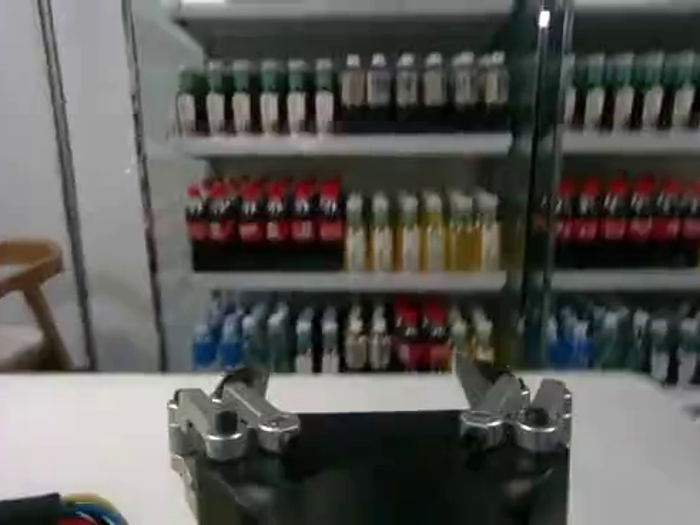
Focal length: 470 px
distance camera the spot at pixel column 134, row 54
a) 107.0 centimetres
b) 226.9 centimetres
a) 107.0 centimetres
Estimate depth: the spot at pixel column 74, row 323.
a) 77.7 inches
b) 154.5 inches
a) 77.7 inches
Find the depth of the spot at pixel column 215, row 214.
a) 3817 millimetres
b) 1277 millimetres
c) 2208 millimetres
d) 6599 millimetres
b) 1277 millimetres
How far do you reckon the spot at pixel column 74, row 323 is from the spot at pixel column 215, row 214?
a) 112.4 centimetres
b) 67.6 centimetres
a) 112.4 centimetres
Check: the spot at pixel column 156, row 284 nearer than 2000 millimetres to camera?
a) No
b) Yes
b) Yes
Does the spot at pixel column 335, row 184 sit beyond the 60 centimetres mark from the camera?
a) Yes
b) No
a) Yes
